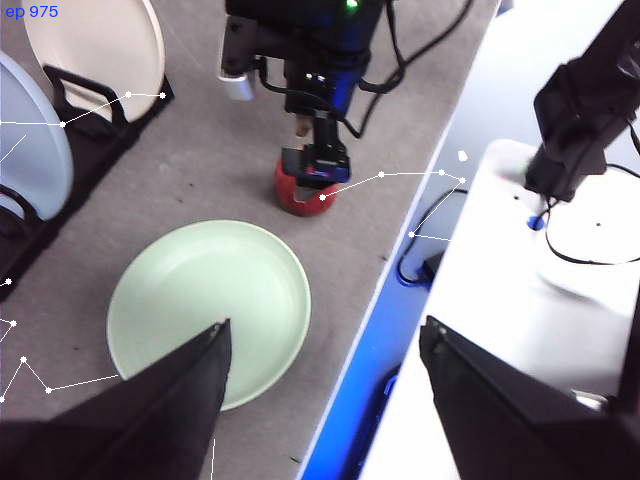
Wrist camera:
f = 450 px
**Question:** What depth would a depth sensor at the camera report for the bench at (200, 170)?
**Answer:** 21.9 inches

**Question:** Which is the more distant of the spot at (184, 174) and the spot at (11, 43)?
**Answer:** The spot at (11, 43)

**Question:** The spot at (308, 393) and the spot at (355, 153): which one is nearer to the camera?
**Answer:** The spot at (308, 393)

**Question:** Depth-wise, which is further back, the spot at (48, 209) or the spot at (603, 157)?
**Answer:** The spot at (48, 209)

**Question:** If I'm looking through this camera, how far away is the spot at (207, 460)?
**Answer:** 16.3 inches

